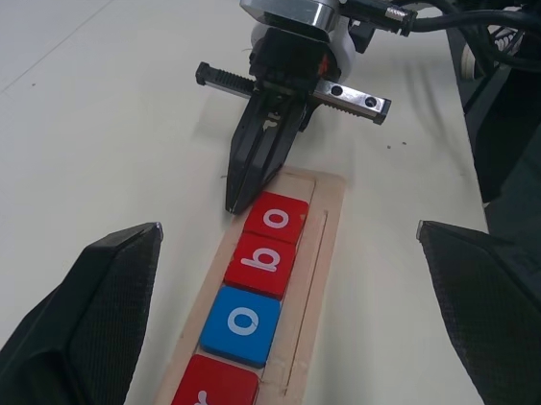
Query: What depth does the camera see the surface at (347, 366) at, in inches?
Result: 6.7 inches
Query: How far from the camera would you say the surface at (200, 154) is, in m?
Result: 0.265 meters
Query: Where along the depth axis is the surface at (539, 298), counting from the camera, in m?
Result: 0.064 meters
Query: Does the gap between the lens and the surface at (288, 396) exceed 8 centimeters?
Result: yep
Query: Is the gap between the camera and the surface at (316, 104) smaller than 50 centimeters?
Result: yep
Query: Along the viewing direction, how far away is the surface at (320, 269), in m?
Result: 0.200 meters
